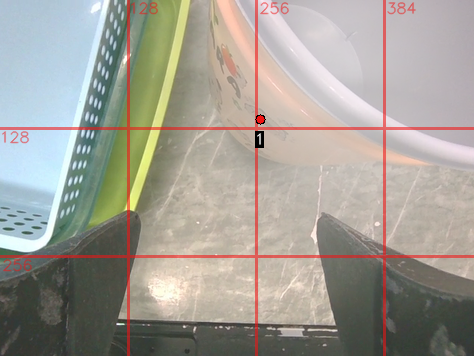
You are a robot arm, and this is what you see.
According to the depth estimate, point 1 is 22 centimetres from the camera.
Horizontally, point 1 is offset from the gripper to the right.
